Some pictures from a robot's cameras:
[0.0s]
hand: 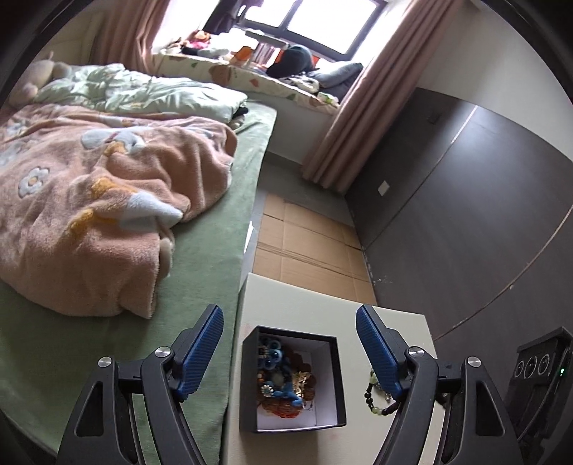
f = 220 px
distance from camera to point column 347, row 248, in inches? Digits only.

53.3

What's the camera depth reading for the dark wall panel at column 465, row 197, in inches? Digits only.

28.6

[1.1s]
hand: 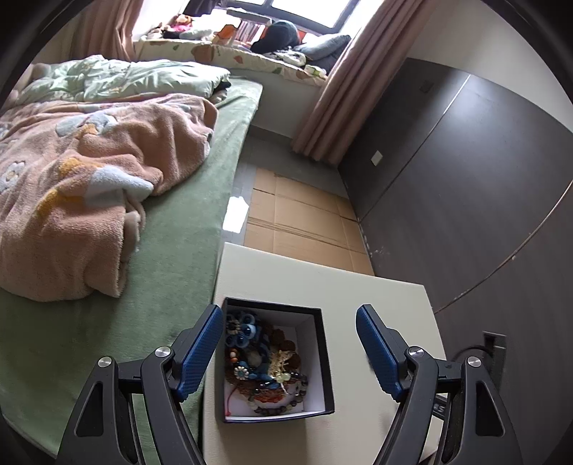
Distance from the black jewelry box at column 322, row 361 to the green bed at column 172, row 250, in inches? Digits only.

9.0

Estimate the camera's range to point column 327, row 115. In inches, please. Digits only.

51.5

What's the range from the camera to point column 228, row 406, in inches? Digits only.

6.9

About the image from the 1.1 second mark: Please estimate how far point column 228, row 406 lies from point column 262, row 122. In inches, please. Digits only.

68.9

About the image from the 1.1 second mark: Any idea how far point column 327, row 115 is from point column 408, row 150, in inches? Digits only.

24.8

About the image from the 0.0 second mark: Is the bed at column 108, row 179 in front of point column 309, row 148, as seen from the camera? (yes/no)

yes

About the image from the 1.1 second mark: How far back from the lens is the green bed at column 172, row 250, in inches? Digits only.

10.4

